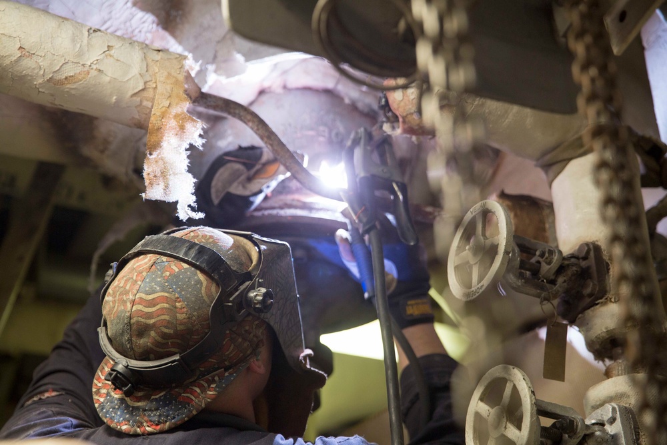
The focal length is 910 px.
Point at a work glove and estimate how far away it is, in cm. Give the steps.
Position in the image: (395, 273)
Endpoints: (349, 225), (433, 319)
Size in the image = √((433 − 349)² + (319 − 225)²) = 126 px
Real size ≈ 19.8 cm
Distance from the camera = focal length × real size ÷ size in the image = 910 × 19.8 ÷ 126 = 143.0 cm
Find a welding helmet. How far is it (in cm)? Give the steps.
Position in the image: (197, 327)
Endpoints: (95, 377), (295, 283)
Size in the image = √((295 − 95)² + (377 − 283)²) = 221 px
Real size ≈ 28.2 cm
Distance from the camera = focal length × real size ÷ size in the image = 910 × 28.2 ÷ 221 = 116.1 cm
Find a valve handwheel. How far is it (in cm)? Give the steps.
Position in the image: (480, 249)
Endpoints: (461, 299), (497, 203)
Size in the image = √((497 − 461)² + (299 − 203)²) = 103 px
Real size ≈ 12.3 cm
Distance from the camera = focal length × real size ÷ size in the image = 910 × 12.3 ÷ 103 = 108.7 cm
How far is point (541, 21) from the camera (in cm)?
104.5
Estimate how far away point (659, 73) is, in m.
1.508
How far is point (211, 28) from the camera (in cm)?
145.0
